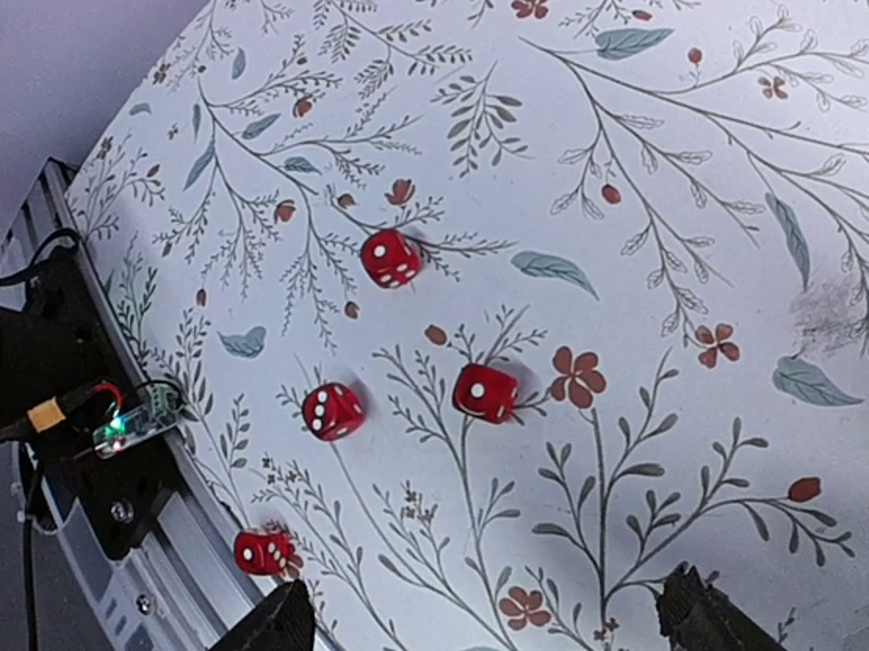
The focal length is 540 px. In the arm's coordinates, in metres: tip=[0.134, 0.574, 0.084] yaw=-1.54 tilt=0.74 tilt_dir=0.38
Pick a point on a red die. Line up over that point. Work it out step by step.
Red die: at (484, 390)
Spot straight below the gripper: (554, 553)
Error right in the picture ≈ -0.016 m
Error up in the picture ≈ 0.052 m
Picture right, in the arm's axes = (cos(yaw), sin(yaw)) = (cos(-1.54), sin(-1.54)) = (0.031, -1.000)
Picture up, in the arm's axes = (-sin(yaw), cos(yaw)) = (1.000, 0.031)
Move = error right × picture right + error up × picture up = -0.016 × (0.031, -1.000) + 0.052 × (1.000, 0.031) = (0.052, 0.018) m
New position = tip + move = (0.134, 0.574) + (0.052, 0.018) = (0.186, 0.592) m
Distance to move = √(0.052² + 0.018²) = 0.055 m
Lined up before moving (within 0.02 m)? 0.055 ≥ 0.02, so no
